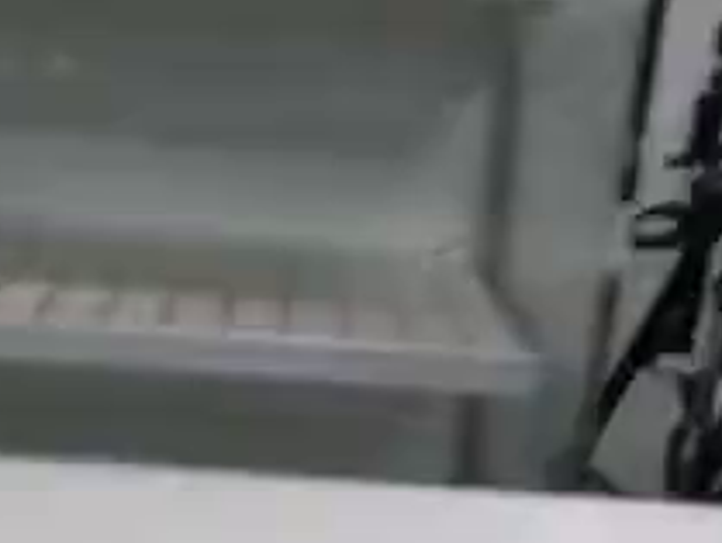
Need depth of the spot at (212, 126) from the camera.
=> Roughly 54.1 in
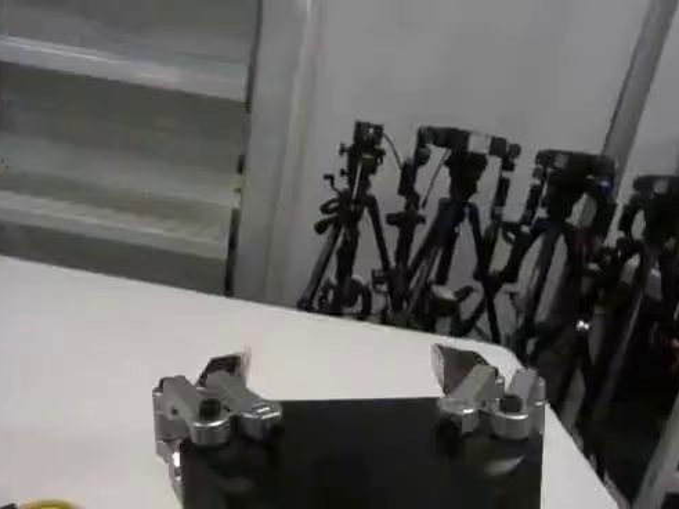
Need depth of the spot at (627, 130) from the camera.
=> Roughly 59.0 in
